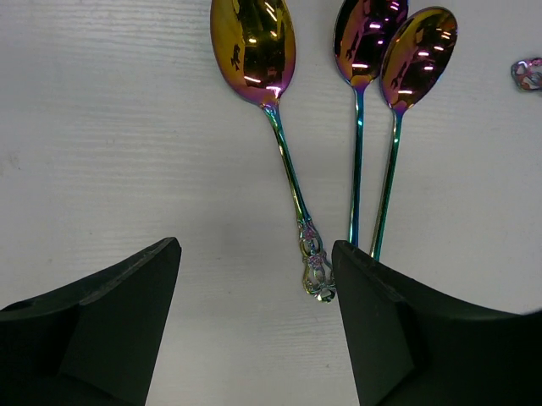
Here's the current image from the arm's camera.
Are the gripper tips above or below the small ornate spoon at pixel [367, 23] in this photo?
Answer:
The gripper tips appear below the small ornate spoon at pixel [367, 23] in the photo.
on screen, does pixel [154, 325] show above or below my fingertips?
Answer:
In the image, pixel [154, 325] is below the fingertips.
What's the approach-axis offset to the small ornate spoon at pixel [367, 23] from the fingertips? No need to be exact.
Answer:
About 0.09 m along the axis.
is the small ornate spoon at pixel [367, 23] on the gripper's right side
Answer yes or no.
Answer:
Yes
